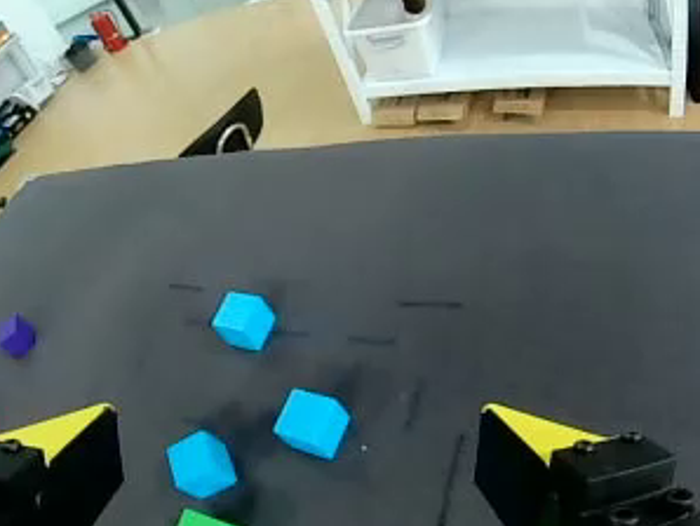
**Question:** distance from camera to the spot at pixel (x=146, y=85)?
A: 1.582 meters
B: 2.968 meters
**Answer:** B

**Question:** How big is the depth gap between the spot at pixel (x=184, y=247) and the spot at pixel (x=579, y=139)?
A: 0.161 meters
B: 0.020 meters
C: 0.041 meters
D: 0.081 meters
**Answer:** D

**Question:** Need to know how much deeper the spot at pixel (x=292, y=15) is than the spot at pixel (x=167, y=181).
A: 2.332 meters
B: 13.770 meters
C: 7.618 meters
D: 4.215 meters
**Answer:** A

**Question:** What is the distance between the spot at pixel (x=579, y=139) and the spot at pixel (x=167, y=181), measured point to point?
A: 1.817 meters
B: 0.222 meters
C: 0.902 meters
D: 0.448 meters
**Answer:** D

